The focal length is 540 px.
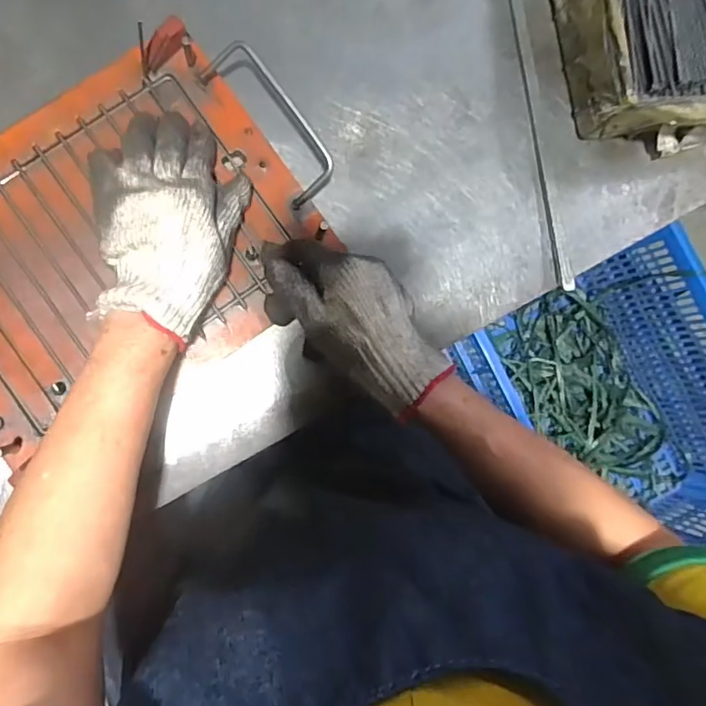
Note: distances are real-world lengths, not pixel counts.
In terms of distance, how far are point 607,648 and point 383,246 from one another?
30.6 centimetres

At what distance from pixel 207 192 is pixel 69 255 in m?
0.128

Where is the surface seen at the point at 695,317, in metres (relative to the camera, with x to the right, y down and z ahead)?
(0.585, -0.066, 1.006)

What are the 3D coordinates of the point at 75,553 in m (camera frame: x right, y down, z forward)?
(-0.151, 0.108, 0.283)

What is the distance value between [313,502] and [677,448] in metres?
1.080

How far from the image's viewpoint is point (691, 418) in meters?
1.147

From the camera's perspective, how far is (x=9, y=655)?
24.4cm

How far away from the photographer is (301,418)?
1.455 feet

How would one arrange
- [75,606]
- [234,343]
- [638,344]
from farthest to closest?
[638,344]
[234,343]
[75,606]

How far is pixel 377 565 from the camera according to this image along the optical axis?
0.299m

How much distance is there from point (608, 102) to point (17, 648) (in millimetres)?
521

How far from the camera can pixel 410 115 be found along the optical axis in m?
0.463

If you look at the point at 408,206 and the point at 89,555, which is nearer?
the point at 89,555

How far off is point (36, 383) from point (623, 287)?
107.4 centimetres

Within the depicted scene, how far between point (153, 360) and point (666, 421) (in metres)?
1.157

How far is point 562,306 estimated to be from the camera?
1.202 m

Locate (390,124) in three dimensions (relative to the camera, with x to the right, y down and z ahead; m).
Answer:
(0.030, -0.197, 0.459)

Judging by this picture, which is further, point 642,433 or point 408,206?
point 642,433

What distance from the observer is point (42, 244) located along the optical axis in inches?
15.54

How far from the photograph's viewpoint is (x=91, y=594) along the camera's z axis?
0.289 metres

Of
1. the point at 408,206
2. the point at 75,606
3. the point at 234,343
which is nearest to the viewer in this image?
the point at 75,606

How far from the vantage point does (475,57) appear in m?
0.471

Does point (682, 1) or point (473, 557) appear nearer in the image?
point (473, 557)
